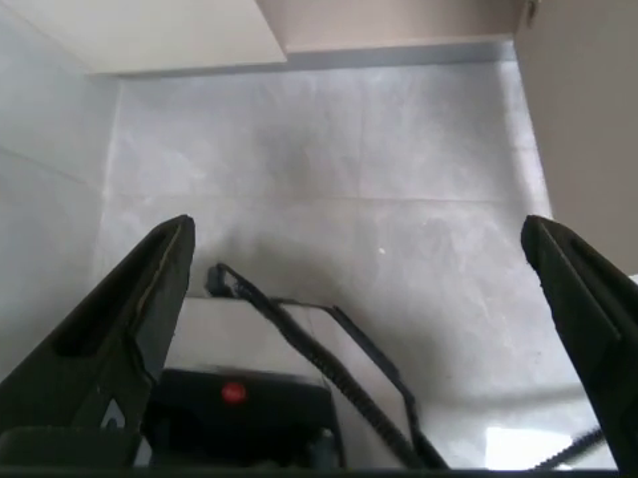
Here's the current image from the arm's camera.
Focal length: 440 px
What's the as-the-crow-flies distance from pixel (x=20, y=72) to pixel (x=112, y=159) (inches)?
9.5 inches
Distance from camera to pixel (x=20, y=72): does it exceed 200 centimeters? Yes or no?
no
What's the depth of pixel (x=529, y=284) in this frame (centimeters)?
73.9 centimeters
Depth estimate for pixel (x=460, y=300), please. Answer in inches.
30.0 inches
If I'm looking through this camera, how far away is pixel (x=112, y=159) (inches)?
38.0 inches
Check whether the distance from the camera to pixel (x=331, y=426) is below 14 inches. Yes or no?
no
